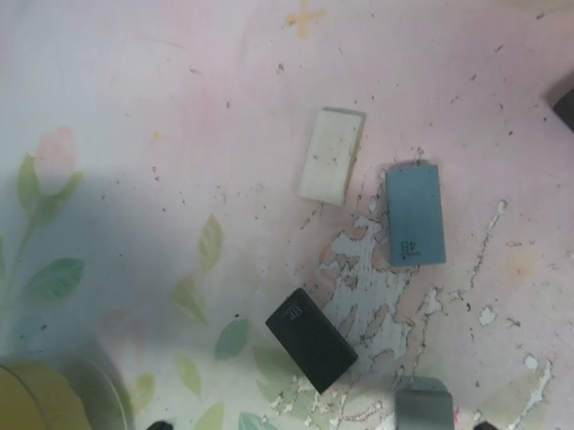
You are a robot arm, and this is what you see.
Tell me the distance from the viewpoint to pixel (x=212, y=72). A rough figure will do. roughly 21 cm
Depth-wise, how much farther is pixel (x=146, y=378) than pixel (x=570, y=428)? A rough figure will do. roughly 8 cm
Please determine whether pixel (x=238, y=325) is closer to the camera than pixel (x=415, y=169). no
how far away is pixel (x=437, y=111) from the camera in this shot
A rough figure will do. roughly 15 cm
